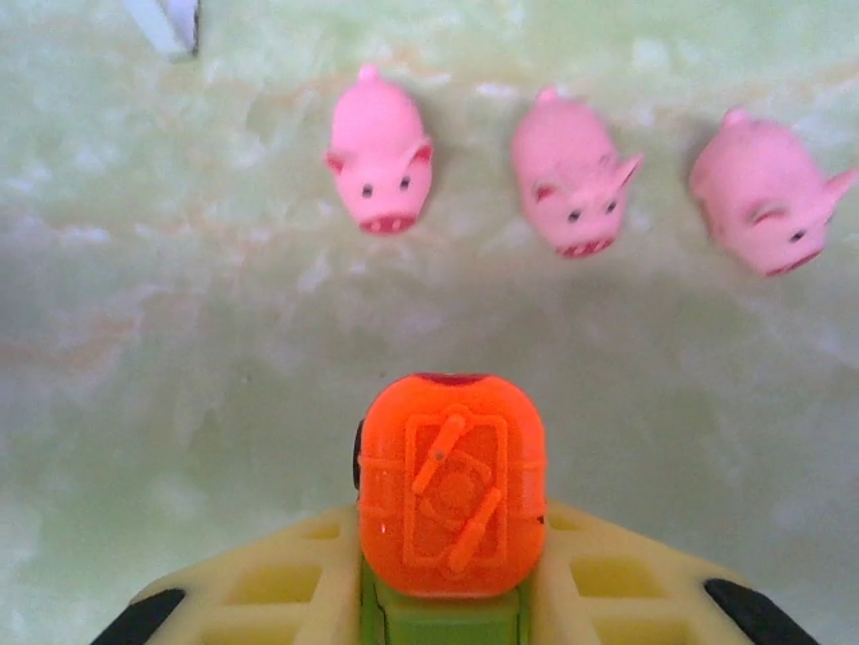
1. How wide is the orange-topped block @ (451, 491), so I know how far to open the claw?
22 millimetres.
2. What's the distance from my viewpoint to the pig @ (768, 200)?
146 millimetres.
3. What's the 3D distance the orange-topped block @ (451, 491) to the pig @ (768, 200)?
137 millimetres.
